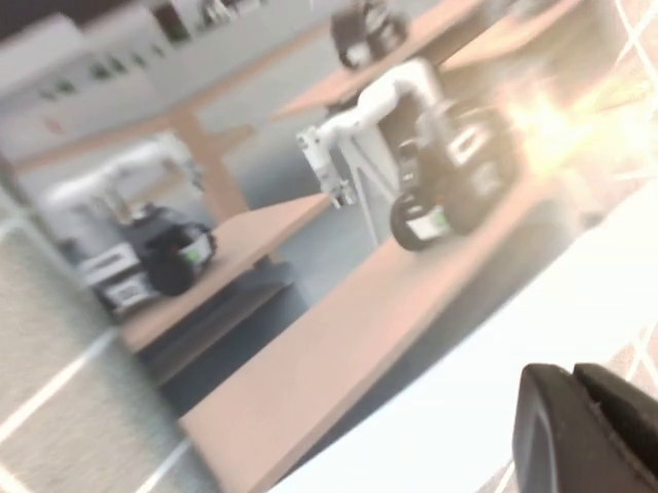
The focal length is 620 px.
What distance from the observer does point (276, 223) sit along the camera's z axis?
201mm

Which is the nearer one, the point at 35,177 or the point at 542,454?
the point at 542,454

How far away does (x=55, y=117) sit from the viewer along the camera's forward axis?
169mm

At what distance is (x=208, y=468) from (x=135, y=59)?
0.406 ft

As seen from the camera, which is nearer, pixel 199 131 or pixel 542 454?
pixel 542 454

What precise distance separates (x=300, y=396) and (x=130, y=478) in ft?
0.182

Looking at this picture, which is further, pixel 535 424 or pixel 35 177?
pixel 35 177

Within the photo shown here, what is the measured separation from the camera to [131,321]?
175 mm

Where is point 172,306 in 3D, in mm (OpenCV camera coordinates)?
(-45, 15, 182)

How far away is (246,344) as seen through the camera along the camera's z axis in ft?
0.628

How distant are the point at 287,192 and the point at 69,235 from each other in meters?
0.069

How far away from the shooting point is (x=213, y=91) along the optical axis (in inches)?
7.63

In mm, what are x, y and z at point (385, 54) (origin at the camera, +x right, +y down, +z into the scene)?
(23, -77, 238)

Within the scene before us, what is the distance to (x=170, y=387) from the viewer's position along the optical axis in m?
0.179

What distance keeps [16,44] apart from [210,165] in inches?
2.35

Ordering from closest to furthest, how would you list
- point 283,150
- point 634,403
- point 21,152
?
point 634,403 < point 21,152 < point 283,150

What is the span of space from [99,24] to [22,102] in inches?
1.24

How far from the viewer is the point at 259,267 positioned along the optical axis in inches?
7.72

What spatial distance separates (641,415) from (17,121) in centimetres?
15.7

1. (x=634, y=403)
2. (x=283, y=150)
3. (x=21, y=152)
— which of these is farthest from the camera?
(x=283, y=150)

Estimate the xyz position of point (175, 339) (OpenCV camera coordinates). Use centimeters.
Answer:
(-4.4, 2.5, 18.1)

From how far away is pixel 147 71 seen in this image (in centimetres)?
18.3

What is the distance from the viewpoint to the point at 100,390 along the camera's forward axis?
175 mm
